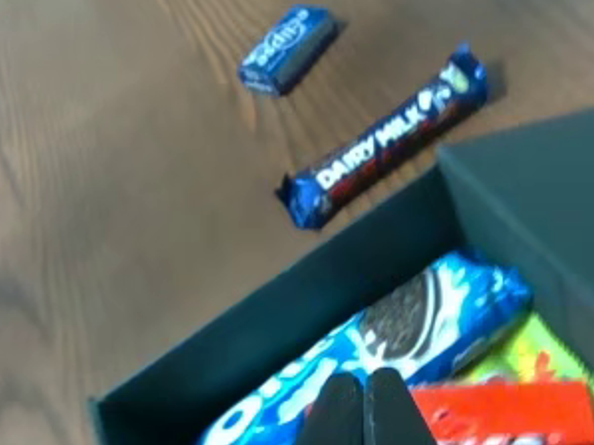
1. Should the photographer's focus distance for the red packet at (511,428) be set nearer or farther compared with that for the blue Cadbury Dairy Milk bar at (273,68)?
nearer
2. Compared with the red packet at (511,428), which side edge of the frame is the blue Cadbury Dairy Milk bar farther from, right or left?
right
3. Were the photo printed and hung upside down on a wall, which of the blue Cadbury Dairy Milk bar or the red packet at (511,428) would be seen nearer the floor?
the blue Cadbury Dairy Milk bar
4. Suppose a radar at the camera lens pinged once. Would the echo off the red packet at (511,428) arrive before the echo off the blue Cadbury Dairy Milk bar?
yes
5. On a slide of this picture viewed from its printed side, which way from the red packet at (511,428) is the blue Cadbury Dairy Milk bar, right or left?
left
